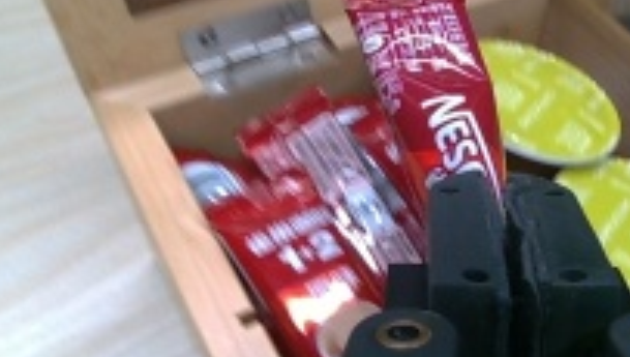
**distance the point at (x=100, y=324) and the point at (x=218, y=159)
I need it in cm. Return JSON.**
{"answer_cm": 7.6}

**Compute the norm of the vector from the point at (x=159, y=122) to the point at (x=321, y=41). I need it in cm. Return JSON.**
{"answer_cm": 5.0}

**Which has the larger depth value, the point at (x=321, y=41) or the point at (x=361, y=159)? Return JSON.**
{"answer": "point at (x=321, y=41)"}

**What's the range from the camera to the point at (x=274, y=103) in cm? Return JSON.**
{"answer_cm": 19.7}

**Compute the depth of the point at (x=159, y=122) in camera coordinates. I need it in cm. Return JSON.**
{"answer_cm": 18.6}

**What's the depth of the point at (x=625, y=249) in this frame in cm? Return JSON.**
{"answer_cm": 14.5}

**The point at (x=274, y=103) from the point at (x=625, y=249), distance in cm? Return JSON.**
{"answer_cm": 10.4}

